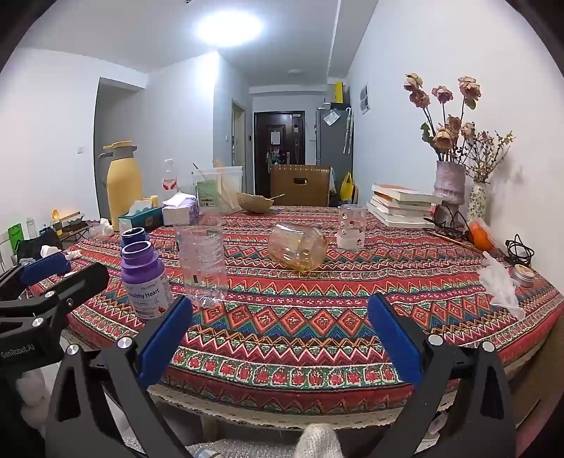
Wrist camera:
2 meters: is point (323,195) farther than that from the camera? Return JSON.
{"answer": false}

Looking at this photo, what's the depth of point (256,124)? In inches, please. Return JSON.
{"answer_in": 182.2}

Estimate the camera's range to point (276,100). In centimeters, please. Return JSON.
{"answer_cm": 435.9}

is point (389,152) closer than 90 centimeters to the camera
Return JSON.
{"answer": false}

